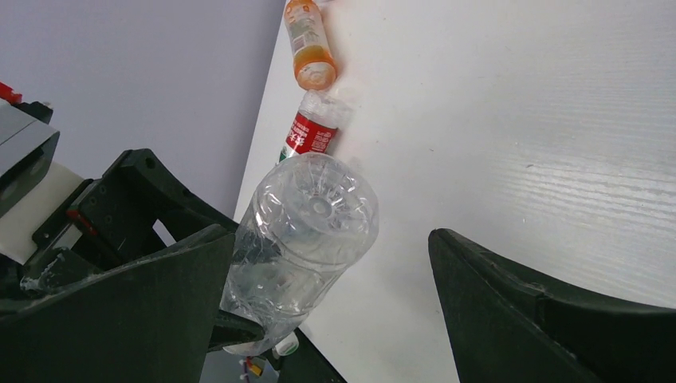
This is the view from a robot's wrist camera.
Euclidean distance to the orange bottle at pixel 313,60 from fingertips (cm) = 42
the label at pixel 308,139 left/right of gripper = left
